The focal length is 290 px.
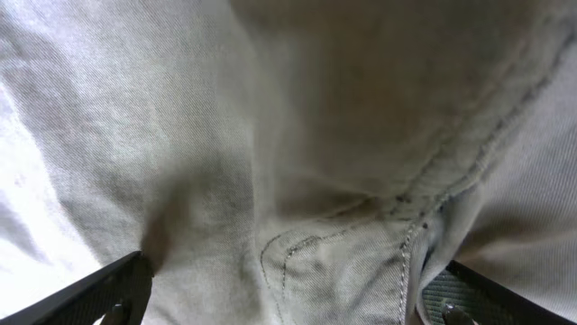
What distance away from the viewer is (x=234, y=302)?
10.4 centimetres

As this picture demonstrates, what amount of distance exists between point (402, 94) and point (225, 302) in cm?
9.0

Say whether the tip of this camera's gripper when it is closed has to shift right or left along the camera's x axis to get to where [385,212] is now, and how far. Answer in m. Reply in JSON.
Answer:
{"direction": "right", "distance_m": 0.027}

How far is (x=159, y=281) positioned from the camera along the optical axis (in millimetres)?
101

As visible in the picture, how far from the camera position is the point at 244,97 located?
7.5 cm

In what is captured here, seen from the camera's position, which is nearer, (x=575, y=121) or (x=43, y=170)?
(x=575, y=121)

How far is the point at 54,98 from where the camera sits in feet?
0.28

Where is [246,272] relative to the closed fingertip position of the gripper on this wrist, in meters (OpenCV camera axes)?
(-0.013, 0.003, 0.004)

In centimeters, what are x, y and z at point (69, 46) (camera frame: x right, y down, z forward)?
(-5.8, -3.1, 7.7)

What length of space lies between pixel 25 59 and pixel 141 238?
6.1cm

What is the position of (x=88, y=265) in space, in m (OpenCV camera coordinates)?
(-0.072, 0.038, 0.106)

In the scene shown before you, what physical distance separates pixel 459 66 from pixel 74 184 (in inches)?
4.48

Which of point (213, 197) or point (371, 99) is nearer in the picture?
point (371, 99)

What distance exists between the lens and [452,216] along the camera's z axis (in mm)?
79

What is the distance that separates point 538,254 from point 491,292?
3.4 cm

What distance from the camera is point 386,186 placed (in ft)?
0.25

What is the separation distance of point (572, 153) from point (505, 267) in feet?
0.13

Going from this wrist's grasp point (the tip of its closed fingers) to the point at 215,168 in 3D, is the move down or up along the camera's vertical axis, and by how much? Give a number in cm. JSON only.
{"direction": "up", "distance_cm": 3.3}

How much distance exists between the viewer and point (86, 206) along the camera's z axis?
3.73 inches

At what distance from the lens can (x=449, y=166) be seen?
0.07 meters

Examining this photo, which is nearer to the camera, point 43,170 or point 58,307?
point 58,307

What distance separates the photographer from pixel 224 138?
0.267 ft

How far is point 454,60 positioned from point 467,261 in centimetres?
6.1

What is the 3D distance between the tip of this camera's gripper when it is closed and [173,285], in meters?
0.04

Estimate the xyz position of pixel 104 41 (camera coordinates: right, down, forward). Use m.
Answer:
(-0.047, -0.031, 0.075)
